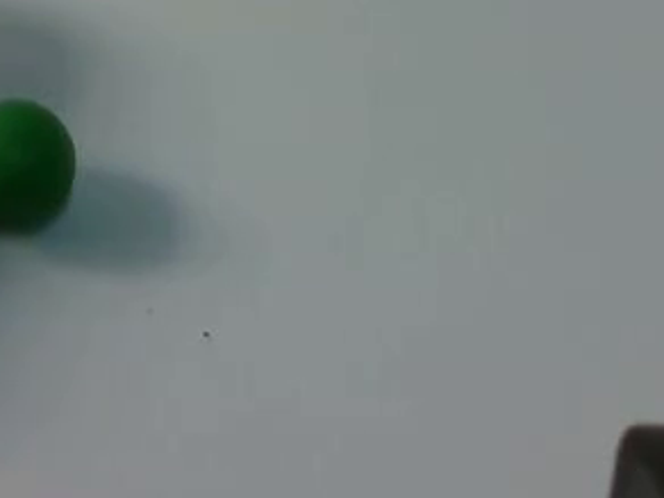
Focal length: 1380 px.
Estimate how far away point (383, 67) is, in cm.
55.0
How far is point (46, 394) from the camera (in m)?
0.451
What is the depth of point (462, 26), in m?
0.565
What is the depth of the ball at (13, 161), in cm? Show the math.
Actual size ≈ 4.7 cm
Edge pixels: (13, 98), (13, 233)
Size in the image = 233 − 98 = 135 px
Distance from the camera = focal length × actual size / size in the image = 1380 × 4.7 / 135 = 48.0 cm
